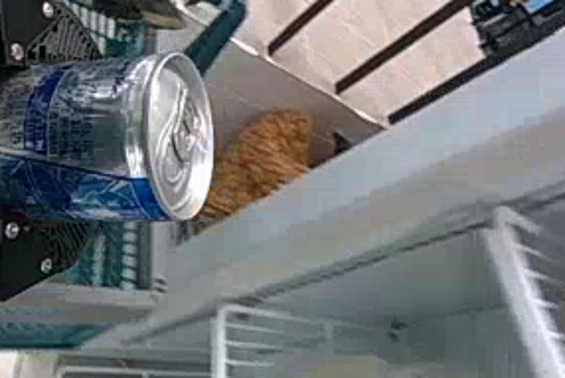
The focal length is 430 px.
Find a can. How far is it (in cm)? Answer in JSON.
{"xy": [66, 141], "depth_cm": 12.0}
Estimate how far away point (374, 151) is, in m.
0.279
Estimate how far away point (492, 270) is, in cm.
39.8
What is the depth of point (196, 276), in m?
0.398
